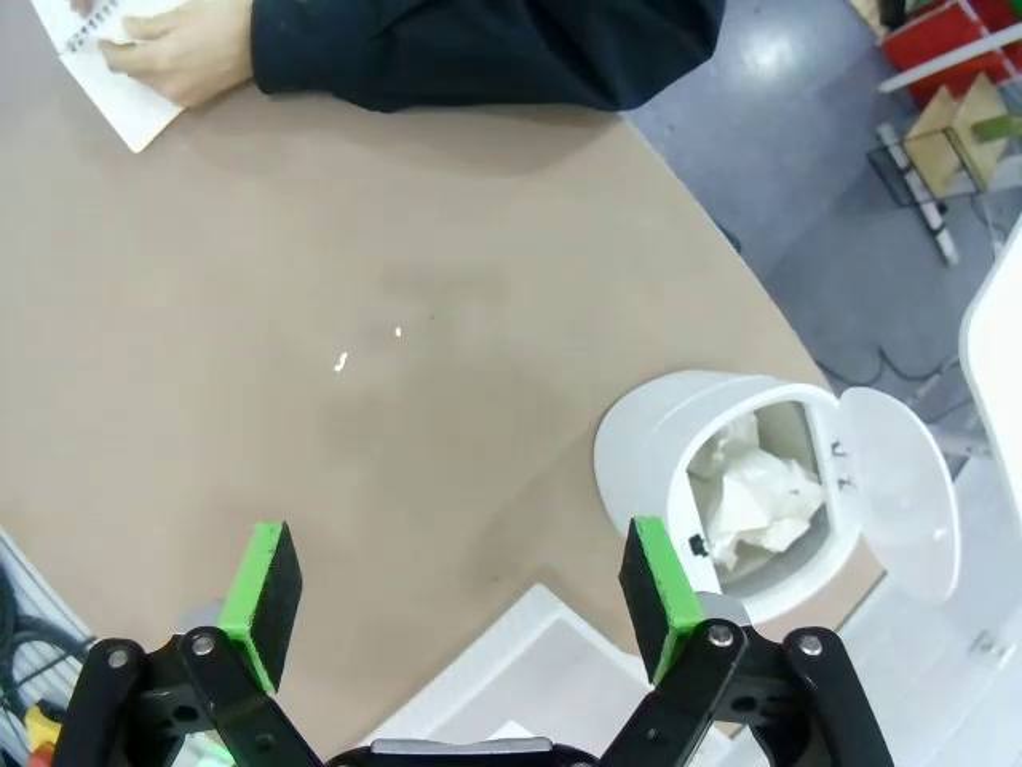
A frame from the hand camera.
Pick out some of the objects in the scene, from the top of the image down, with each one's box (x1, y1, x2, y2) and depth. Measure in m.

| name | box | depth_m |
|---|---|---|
| wooden block | [905, 88, 961, 198] | 1.213 |
| white trash bin | [594, 371, 961, 623] | 0.258 |
| crumpled white tissue | [688, 412, 760, 479] | 0.349 |
| white plastic tray | [367, 585, 730, 767] | 0.423 |

